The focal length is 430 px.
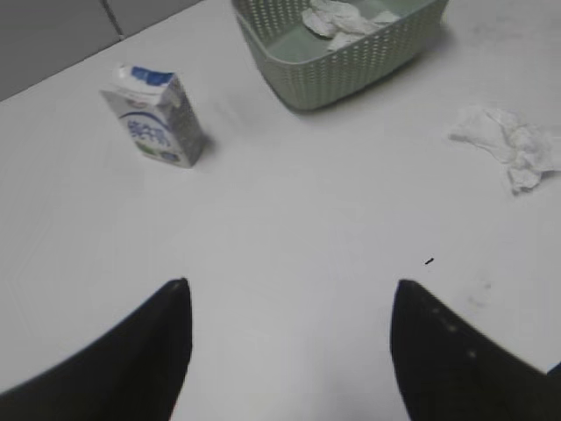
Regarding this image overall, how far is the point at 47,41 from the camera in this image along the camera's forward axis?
510mm

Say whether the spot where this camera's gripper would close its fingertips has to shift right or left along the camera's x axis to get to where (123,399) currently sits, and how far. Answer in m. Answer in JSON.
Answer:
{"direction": "left", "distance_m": 0.030}

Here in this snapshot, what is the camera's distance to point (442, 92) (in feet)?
1.496

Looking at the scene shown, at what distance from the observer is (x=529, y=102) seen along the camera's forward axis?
437mm

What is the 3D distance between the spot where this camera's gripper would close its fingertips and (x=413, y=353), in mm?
34

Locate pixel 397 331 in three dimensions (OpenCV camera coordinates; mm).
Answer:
(30, 35, 113)

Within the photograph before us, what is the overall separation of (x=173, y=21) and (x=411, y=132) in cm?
33.5

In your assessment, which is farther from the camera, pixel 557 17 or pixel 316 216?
pixel 557 17

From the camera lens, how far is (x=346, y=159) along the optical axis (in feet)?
1.423

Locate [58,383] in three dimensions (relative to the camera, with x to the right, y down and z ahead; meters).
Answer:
(-0.036, 0.031, 0.071)

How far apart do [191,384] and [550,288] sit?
30.2cm

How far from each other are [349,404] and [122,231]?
26.0 cm

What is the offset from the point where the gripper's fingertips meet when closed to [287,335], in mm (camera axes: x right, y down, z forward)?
(3, 82, 243)

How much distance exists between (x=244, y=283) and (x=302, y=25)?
31.7 cm

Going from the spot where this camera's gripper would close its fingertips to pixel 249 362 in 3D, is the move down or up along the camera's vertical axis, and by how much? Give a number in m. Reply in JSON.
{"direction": "down", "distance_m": 0.102}

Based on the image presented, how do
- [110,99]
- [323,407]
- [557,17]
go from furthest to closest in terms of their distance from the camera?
[557,17], [110,99], [323,407]

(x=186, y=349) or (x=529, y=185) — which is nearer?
(x=186, y=349)

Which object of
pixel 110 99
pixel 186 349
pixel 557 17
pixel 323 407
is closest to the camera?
pixel 186 349

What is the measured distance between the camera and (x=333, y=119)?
1.502 ft

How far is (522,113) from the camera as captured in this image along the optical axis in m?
0.431

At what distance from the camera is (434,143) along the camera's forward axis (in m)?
0.429

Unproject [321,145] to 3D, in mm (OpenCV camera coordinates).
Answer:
(42, -53, 445)

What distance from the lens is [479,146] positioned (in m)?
0.418

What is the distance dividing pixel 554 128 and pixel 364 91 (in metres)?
0.186

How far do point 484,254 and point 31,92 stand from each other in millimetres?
530

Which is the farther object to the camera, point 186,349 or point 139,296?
point 139,296

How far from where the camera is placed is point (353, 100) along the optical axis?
0.466 m
